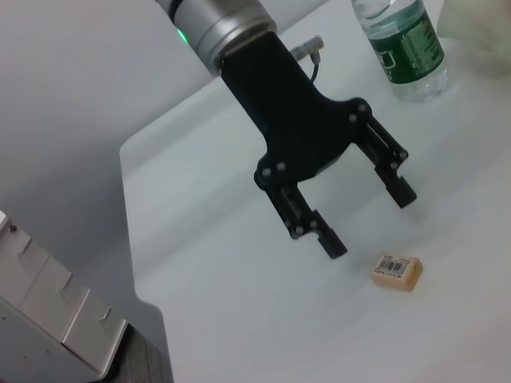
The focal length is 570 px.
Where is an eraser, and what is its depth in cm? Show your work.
Position in the image: (398, 270)
Edge pixels: (374, 266), (420, 276)
Size in pixels = sqrt((420 - 374)**2 + (276 - 266)**2) = 47 px
Actual size ~ 3.3 cm
Distance from the camera = focal length * actual size / size in pixels = 570 * 3.3 / 47 = 40.0 cm
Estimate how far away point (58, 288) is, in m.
1.68
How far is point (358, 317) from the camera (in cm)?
40.4
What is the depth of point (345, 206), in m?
0.51
